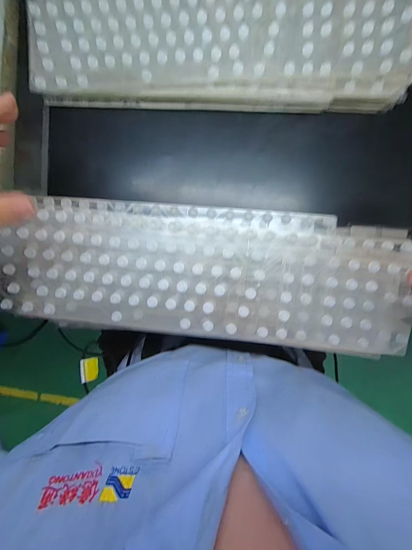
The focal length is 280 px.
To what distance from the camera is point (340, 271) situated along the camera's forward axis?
26.8 cm

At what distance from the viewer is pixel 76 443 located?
21.2cm

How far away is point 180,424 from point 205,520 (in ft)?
0.26

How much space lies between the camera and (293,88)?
29.5cm

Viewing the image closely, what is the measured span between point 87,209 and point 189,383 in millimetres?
204

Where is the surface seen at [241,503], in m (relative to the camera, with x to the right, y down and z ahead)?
(0.023, 0.147, 0.179)

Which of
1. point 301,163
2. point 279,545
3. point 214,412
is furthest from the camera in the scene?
point 301,163

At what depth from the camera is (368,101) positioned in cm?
30.2

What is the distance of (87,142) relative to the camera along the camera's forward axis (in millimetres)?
343

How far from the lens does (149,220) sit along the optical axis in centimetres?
28.0

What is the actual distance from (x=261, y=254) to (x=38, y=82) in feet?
1.02

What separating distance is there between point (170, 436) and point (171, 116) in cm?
33.7

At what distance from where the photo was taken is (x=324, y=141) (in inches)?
12.62

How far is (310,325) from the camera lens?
27.6cm

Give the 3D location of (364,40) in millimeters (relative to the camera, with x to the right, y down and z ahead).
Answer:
(164, -242, 282)

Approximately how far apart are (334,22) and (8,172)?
0.40m

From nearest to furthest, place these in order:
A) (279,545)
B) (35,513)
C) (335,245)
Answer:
(279,545) → (35,513) → (335,245)

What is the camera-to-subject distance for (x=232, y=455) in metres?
0.19

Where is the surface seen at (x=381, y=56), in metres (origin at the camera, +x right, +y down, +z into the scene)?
(0.182, -0.226, 0.282)

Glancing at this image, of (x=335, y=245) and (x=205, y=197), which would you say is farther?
(x=205, y=197)

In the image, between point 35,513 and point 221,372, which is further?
point 221,372

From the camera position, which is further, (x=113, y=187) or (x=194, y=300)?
(x=113, y=187)

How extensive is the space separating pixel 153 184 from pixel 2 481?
302mm
